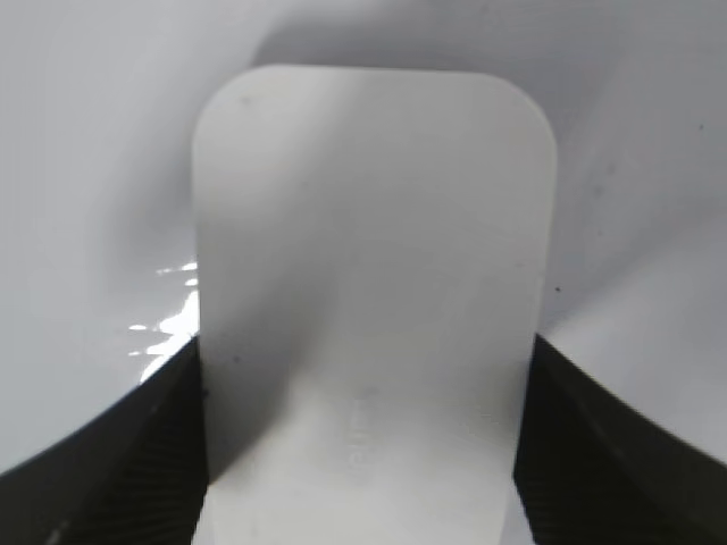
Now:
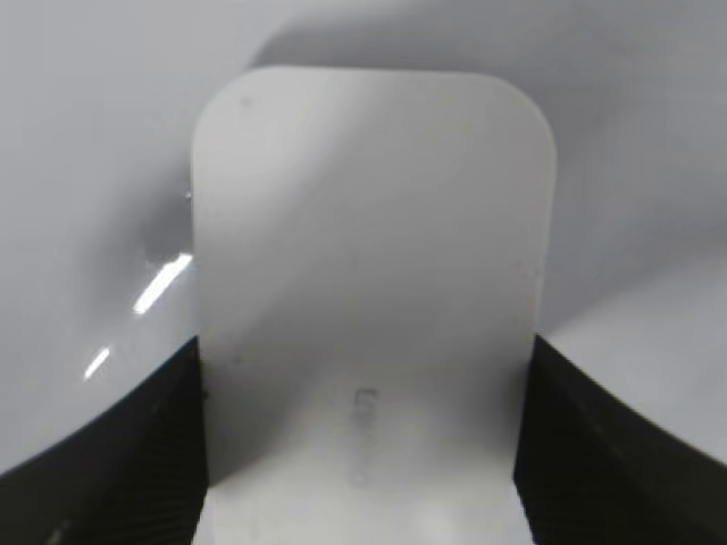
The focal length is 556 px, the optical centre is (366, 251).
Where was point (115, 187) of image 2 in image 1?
out of view
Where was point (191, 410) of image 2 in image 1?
on the gripper
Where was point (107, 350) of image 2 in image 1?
out of view
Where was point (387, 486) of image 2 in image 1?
out of view
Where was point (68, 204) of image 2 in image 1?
out of view
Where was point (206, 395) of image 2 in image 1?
on the gripper
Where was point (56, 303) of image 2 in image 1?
out of view
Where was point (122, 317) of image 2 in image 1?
out of view
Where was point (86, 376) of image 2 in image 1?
out of view
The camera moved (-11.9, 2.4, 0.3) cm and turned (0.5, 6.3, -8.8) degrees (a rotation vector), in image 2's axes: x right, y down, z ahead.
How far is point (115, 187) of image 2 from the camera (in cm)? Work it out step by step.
In image 1: out of view, so can't triangulate
Estimated depth: about 12.9 cm
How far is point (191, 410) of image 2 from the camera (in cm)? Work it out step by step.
In image 1: it moves with the camera, so can't triangulate
Estimated depth: about 9.6 cm
